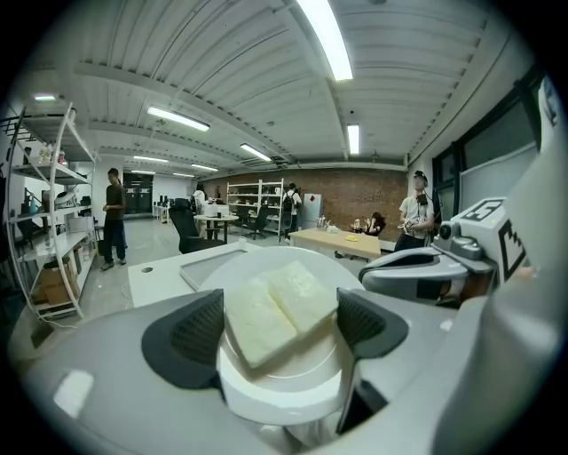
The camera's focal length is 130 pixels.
- Is it more than 310 cm from the camera to the point at [307, 111]?
- No.
- For my depth test, please say which of the point at [214, 123] and the point at [393, 178] is the farther object.
- The point at [393, 178].
- Which of the point at [202, 155] and the point at [401, 191] is at the front, depth-wise?
- The point at [401, 191].
